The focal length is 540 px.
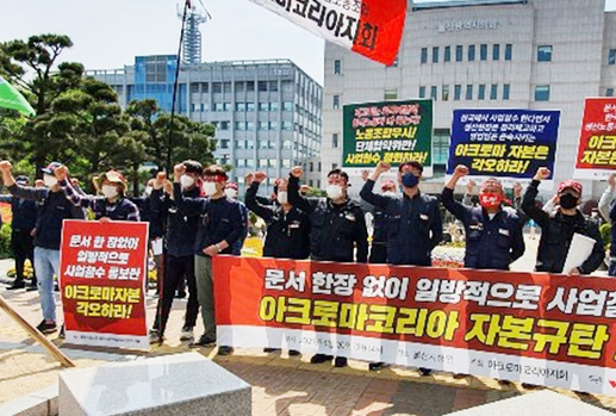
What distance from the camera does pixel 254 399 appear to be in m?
5.06

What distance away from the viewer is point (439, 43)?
2081 inches

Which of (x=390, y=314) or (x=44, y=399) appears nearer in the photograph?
(x=44, y=399)

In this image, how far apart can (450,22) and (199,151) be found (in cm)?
2766

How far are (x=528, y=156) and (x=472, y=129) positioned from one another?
0.87 metres

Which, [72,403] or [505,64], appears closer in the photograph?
[72,403]

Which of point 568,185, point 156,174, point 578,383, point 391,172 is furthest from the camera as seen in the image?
point 391,172

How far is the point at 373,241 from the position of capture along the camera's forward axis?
6.72 m

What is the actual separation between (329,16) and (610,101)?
383 centimetres

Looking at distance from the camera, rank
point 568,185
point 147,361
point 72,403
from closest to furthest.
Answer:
point 72,403 < point 147,361 < point 568,185

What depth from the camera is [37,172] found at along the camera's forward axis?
28.1 m

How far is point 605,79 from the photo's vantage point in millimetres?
50385

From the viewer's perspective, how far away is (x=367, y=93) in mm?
53650

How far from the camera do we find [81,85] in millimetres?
31008

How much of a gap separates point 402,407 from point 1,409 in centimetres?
332

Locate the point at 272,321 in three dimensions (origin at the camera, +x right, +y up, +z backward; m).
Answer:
(-0.38, -1.26, -5.99)

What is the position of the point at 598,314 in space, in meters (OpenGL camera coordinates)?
(2.65, -0.96, -4.81)

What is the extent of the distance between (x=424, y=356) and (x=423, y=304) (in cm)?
53

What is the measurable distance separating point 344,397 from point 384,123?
4.82 meters

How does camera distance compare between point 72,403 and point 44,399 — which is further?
point 44,399

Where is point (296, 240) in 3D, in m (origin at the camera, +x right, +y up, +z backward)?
(-0.14, -0.41, -6.83)

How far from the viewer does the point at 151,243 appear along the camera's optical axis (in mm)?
9403

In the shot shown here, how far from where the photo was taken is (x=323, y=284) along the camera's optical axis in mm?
5783
